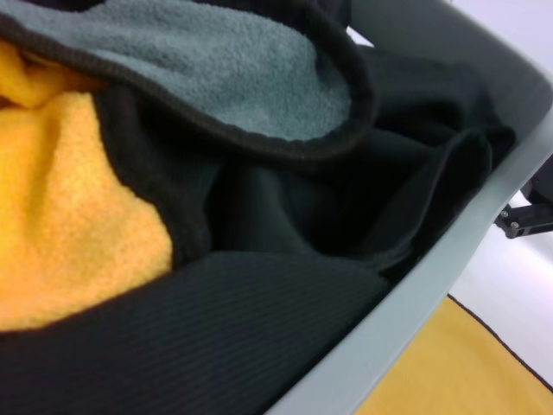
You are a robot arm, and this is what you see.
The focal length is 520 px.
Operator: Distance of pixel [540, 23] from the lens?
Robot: approximately 75.2 cm
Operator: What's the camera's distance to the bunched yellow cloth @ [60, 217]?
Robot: approximately 10.1 cm
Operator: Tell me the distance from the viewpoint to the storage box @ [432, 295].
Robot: approximately 13.5 cm
